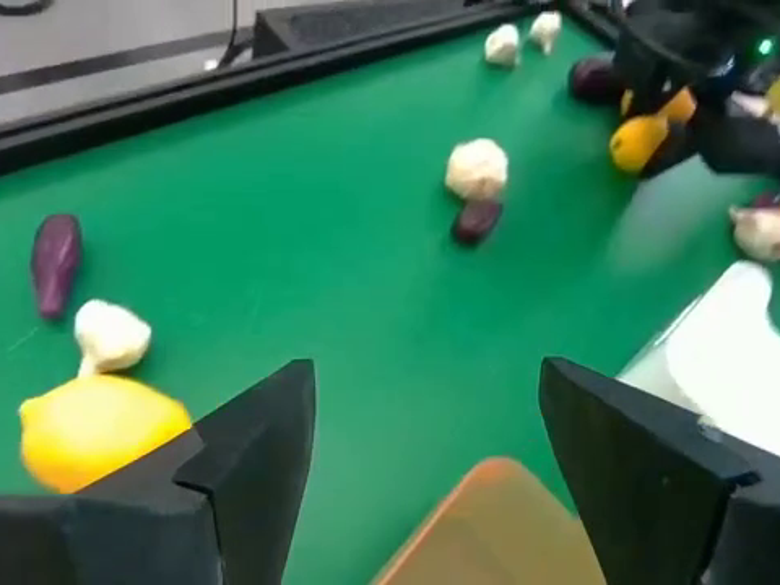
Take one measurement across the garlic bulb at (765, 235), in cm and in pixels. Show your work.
Physical size ≈ 4.7 cm
Edge pixels: (765, 208), (765, 260)
Size in the image = 260 - 208 = 52 px
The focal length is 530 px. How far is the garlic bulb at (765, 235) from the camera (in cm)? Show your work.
Depth = focal length * physical size / size in the image = 530 * 4.7 / 52 = 47.9 cm
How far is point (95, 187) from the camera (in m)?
0.318
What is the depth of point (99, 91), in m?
1.536
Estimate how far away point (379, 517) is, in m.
0.260
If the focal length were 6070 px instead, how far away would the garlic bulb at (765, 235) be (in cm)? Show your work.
Depth = focal length * physical size / size in the image = 6070 * 4.7 / 52 = 548.6 cm
